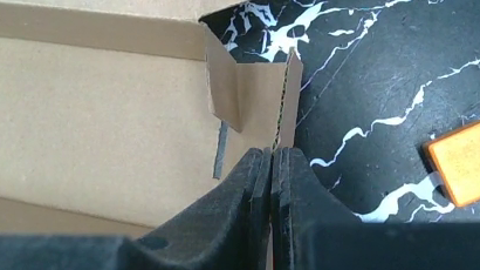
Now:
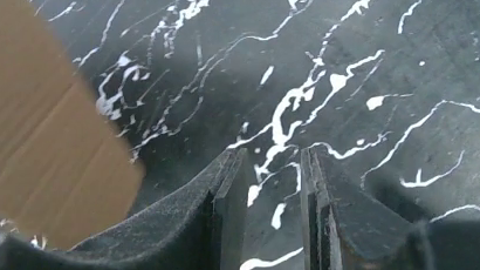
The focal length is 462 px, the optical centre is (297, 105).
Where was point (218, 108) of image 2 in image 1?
out of view
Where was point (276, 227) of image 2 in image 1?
out of view
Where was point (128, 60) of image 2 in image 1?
out of view
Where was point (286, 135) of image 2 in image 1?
out of view
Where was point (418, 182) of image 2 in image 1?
out of view
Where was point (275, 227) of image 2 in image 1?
out of view
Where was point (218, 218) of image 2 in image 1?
on the gripper
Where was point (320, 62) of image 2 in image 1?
out of view
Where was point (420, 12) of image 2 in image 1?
out of view
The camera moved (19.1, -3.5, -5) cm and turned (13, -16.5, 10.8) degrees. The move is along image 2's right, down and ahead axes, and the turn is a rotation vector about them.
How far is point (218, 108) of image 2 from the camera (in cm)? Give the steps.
In image 1: out of view, so can't triangulate
Estimated depth ≈ 24.3 cm
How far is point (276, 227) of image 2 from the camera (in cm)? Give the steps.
In image 1: out of view, so can't triangulate
Estimated depth ≈ 21.1 cm
